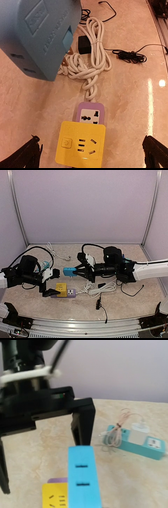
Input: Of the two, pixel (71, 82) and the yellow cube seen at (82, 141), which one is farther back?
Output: pixel (71, 82)
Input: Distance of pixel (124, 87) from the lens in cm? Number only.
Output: 26.0
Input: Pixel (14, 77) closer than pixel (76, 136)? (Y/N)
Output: N
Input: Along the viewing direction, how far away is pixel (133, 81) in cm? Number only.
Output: 26.2
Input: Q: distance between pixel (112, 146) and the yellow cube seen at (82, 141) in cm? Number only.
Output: 9.9
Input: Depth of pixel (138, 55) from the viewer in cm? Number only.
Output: 29.0
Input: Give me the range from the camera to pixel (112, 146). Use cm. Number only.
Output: 20.8
